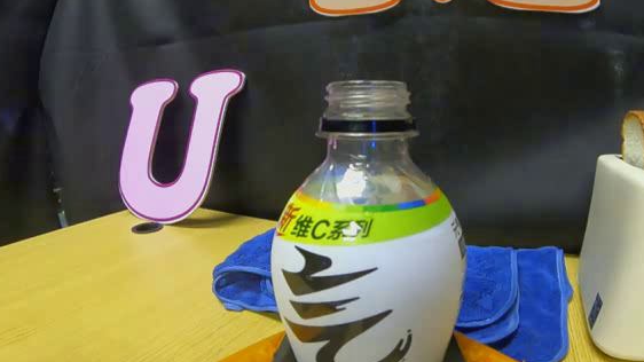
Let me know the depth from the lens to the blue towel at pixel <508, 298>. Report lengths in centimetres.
25.2
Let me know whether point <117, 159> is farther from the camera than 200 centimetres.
no
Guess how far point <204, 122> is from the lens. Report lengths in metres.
0.555
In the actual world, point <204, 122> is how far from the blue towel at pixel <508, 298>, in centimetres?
50.2
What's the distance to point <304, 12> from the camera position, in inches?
17.4
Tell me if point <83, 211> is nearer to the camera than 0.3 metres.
no
